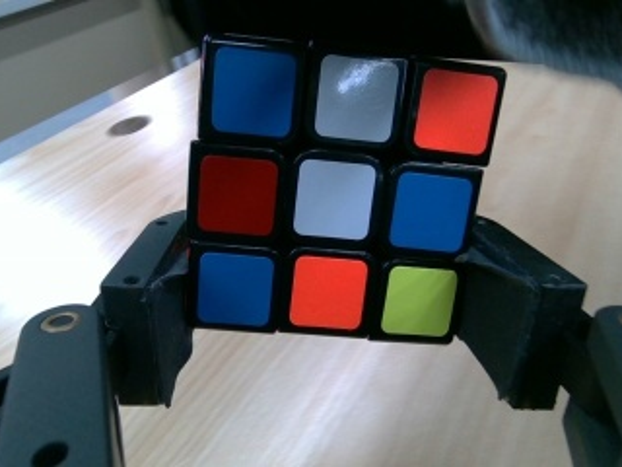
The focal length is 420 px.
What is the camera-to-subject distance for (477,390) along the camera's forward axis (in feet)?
0.61

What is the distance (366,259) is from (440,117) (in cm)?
3.1

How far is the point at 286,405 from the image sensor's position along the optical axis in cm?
18.9

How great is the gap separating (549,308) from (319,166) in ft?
0.15

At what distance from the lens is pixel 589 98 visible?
0.38 meters

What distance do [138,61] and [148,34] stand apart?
121 millimetres

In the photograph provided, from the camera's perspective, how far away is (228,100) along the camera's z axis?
0.08 m

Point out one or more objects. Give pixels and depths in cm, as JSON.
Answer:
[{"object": "colour cube", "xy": [339, 191], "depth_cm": 8.3}]

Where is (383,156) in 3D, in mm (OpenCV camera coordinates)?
(14, -15, 83)

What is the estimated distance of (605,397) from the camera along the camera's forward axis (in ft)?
0.21

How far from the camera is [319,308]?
8.8 cm

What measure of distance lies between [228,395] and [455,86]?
16.7 cm

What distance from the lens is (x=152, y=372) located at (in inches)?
2.89

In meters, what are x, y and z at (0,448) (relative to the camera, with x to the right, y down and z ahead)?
(-0.035, 0.024, 0.044)

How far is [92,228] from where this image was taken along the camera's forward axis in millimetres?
315

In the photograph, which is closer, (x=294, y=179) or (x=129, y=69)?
(x=294, y=179)

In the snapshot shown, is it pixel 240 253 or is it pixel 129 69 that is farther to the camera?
pixel 129 69

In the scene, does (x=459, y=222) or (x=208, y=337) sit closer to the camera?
(x=459, y=222)
